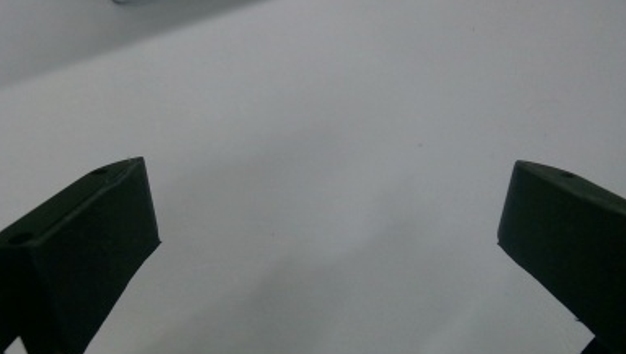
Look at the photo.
Along the camera's viewing axis, the point at [589, 212] is 7.0cm out.
Along the camera's viewing axis, the point at [274, 87] is 19.9cm out.
Along the camera's viewing axis, the point at [282, 348] is 12.3cm out.
Along the camera's viewing axis, the point at [167, 198] is 15.5cm out.
Along the camera's viewing axis, the point at [478, 188] is 16.8cm out.
Along the camera's viewing axis, the point at [595, 162] is 18.2cm out.
